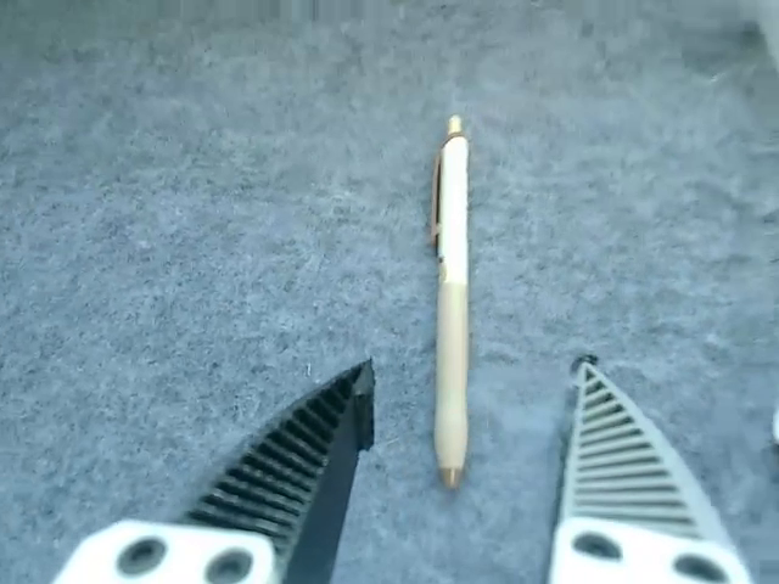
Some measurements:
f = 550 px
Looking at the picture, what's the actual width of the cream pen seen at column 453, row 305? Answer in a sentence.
The width across the cream pen seen at column 453, row 305 works out to 1.0cm.
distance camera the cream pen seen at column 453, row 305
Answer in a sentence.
In camera coordinates, the cream pen seen at column 453, row 305 has a depth of 18.8cm.
